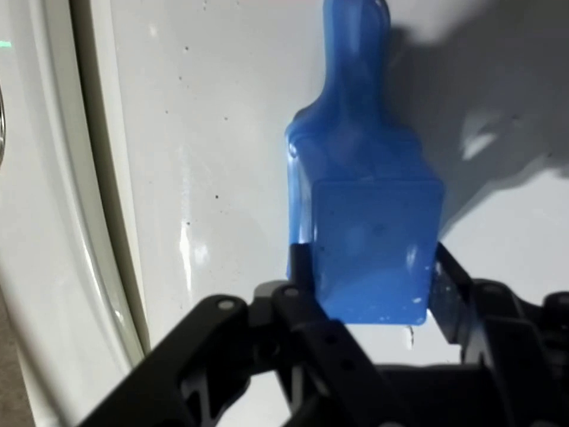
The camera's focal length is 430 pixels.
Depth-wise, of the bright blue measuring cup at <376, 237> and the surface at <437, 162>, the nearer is the bright blue measuring cup at <376, 237>.
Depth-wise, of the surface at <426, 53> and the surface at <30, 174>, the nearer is the surface at <426, 53>.
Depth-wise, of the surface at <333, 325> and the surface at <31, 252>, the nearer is the surface at <333, 325>.
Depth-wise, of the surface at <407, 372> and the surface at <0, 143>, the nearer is the surface at <407, 372>.
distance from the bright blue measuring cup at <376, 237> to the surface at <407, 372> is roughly 2.4 inches
